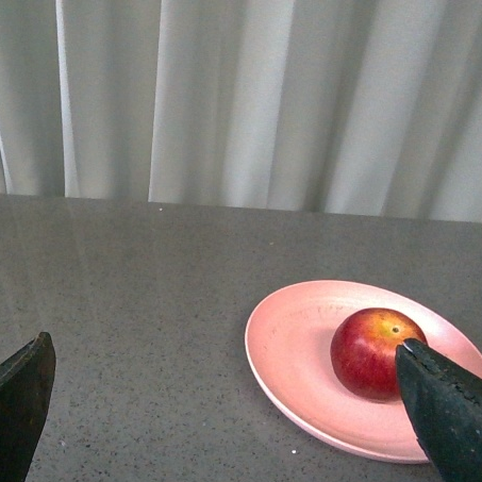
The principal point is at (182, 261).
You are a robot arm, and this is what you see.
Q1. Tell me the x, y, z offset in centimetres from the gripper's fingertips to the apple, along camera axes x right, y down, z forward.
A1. (14.5, 4.9, 25.6)

